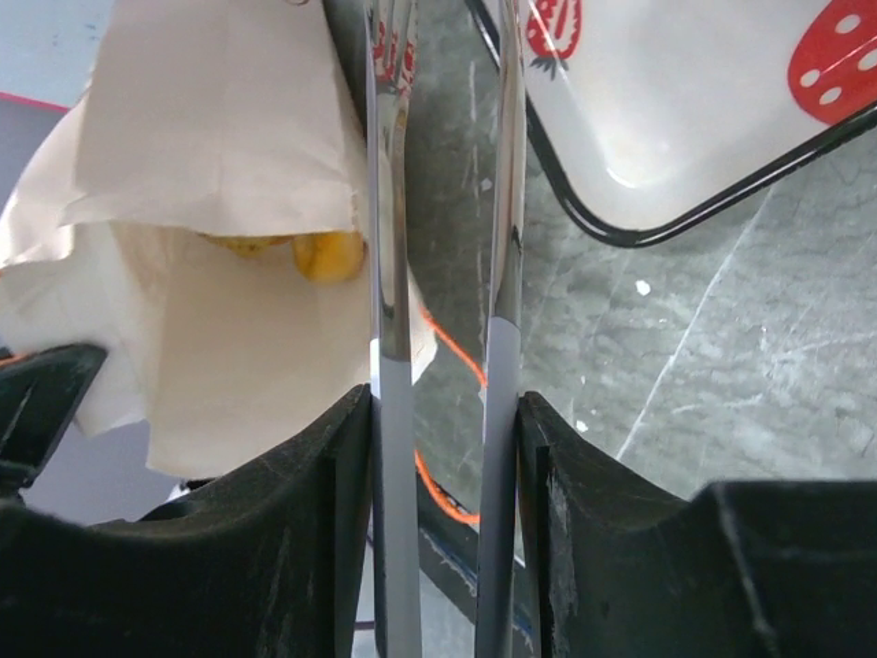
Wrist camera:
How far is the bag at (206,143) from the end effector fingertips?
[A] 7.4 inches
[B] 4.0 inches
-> A
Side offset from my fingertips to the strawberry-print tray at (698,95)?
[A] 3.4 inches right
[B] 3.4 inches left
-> A
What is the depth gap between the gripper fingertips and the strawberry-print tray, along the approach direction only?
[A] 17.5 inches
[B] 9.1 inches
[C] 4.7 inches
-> C
